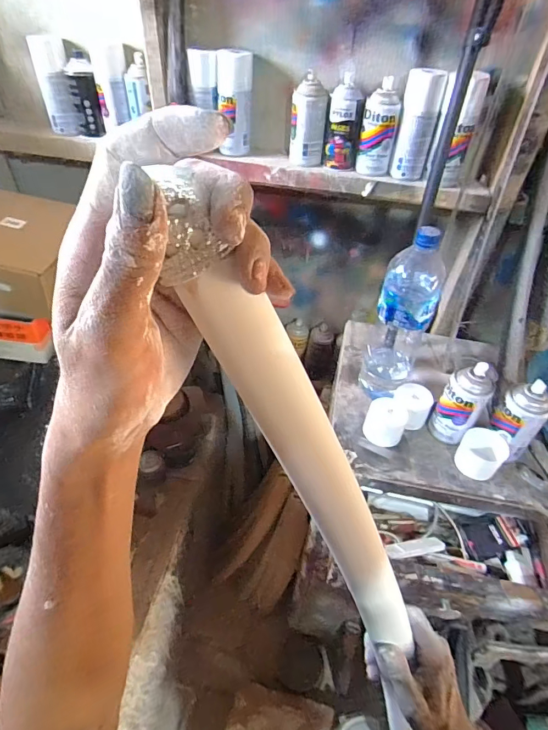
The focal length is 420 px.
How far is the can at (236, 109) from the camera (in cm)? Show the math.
Opposite edges: (234, 49), (234, 157)
True size ≈ 20.4 cm
Size in the image = 157 - 49 = 108 px
Distance = focal length × true size / size in the image = 420 × 20.4 / 108 = 79.3 cm
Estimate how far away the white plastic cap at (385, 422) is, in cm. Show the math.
Opposite edges: (385, 397), (385, 448)
True size ≈ 8.6 cm
Size in the image = 448 - 397 = 51 px
Distance = focal length × true size / size in the image = 420 × 8.6 / 51 = 70.8 cm
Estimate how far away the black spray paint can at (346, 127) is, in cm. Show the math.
Opposite edges: (351, 71), (337, 169)
True size ≈ 18.6 cm
Size in the image = √((351 - 337)² + (169 - 71)²) = 99 px
Distance = focal length × true size / size in the image = 420 × 18.6 / 99 = 78.9 cm
